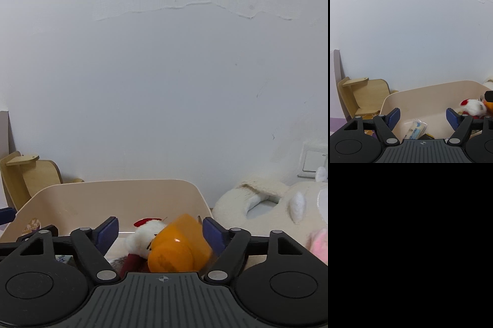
I want to know how far the wooden stand seen at (366, 96) is from the camera. Answer: About 41.0cm.
Which is nearer to us in this shot, the pale beige container seen at (424, 94) or the surface at (359, 64)? Answer: The pale beige container seen at (424, 94).
In terms of distance from the camera, does the white wall seen at (424, 34) exceed the small dark box seen at (426, 136)? Answer: Yep.
Find the real distance, not the image one, between the wooden stand seen at (366, 96) and the surface at (413, 43). Answer: About 27.8cm.
What margin of depth does the surface at (447, 78) have over the surface at (414, 111)? Answer: About 8.3cm.
Of the surface at (413, 43) and the surface at (418, 126), which sits deeper in the scene? Answer: The surface at (413, 43).
